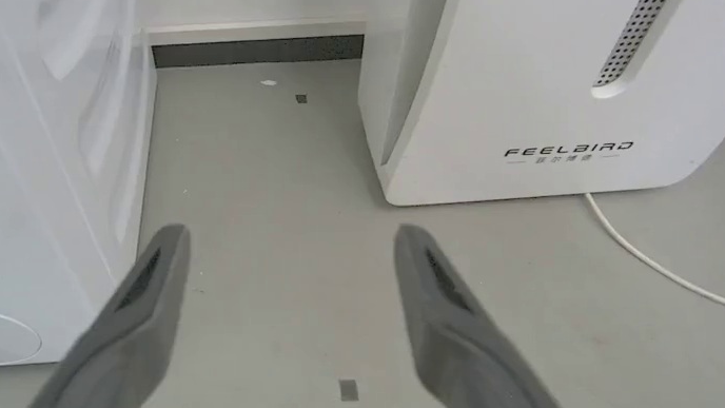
**Question:** What's the camera depth reading for the white appliance near (557, 27)?
[A] 46.0 centimetres
[B] 25.5 centimetres
[C] 83.1 centimetres
[D] 150.2 centimetres
**Answer:** [A]

**Question:** Give the depth of point (65, 386) relative to the camera.
[A] 12.6 centimetres
[B] 3.5 centimetres
[C] 1.9 centimetres
[D] 6.7 centimetres
**Answer:** [D]

**Question:** Find which of point (705, 299) and point (454, 12) lies farther from the camera.
[A] point (454, 12)
[B] point (705, 299)
**Answer:** [B]

